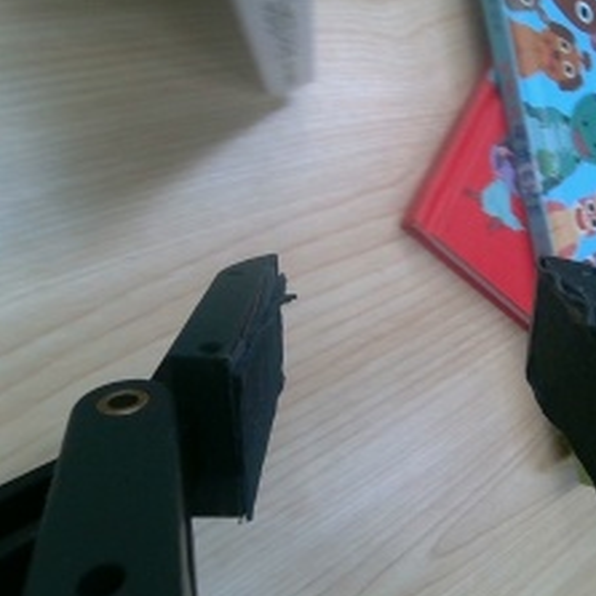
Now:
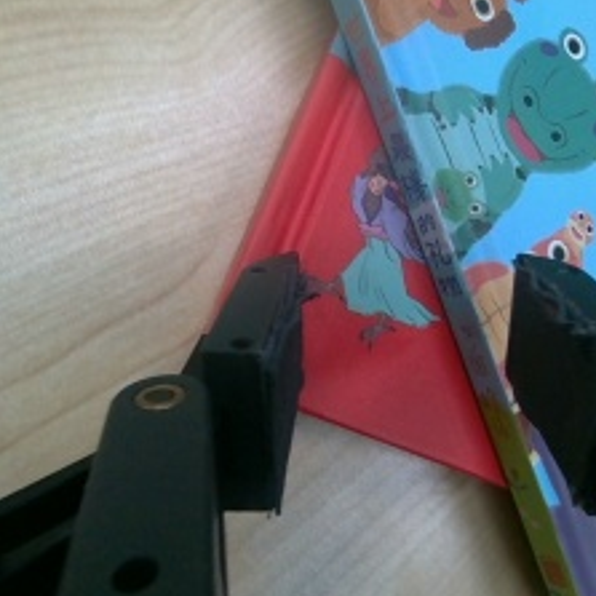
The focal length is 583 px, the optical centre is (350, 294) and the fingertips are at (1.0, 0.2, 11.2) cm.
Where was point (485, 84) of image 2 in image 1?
[565, 109]
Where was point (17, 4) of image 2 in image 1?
[343, 24]
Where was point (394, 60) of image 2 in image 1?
[524, 86]
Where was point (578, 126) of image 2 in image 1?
out of view
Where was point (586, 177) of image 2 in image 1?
out of view
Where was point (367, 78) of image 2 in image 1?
[507, 94]
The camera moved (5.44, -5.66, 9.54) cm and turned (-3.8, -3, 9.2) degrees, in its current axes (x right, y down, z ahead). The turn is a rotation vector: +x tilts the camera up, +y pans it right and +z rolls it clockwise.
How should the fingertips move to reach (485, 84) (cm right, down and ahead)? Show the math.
In image 1: (565, 109)
Lens distortion: small
Without the rotation = (565, 109) rotated by (3.8, 3, -9.2) degrees = (569, 25)
Shift in x = 569 - 485 = 84 px
Pixels from centre = 569 - 350 = 219 px
Depth = (focal length * move right - pixels from centre * move ahead) / shift = (583 * 5.44 - 219 * 9.54) / 84 = (3171.52 - 2089.26) / 84 = 1082.26 / 84 = 12.9 cm
Right of the camera = (x - centre x) * depth / focal length = (485 - 350) * 12.9 / 583 = 3.0 cm
Down from the camera = (y - centre y) * depth / focal length = (84 - 294) * 12.9 / 583 = -4.6 cm
Offset = (right, down, depth) - fingertips = (3.0, -4.6, 12.9) - (1.0, 0.2, 11.2) = (2.0, -4.8, 1.7) cm
Between the fingers? no
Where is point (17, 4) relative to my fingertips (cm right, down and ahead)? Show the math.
In image 1: (343, 24)
Lens distortion: small
Without the rotation = (343, 24) rotated by (3.8, 3, -9.2) degrees = (326, -22)
Shift in x = 326 - 17 = 309 px
Pixels from centre = 326 - 350 = -24 px
Depth = (focal length * move right - pixels from centre * move ahead) / shift = (583 * 5.44 - (-24) * 9.54) / 309 = (3171.52 - (-228.96)) / 309 = 3400.48 / 309 = 11.0 cm
Right of the camera = (x - centre x) * depth / focal length = (17 - 350) * 11.0 / 583 = -6.3 cm
Down from the camera = (y - centre y) * depth / focal length = (4 - 294) * 11.0 / 583 = -5.5 cm
Offset = (right, down, depth) - fingertips = (-6.3, -5.5, 11.0) - (1.0, 0.2, 11.2) = (-7.3, -5.7, -0.2) cm
Between the fingers? no
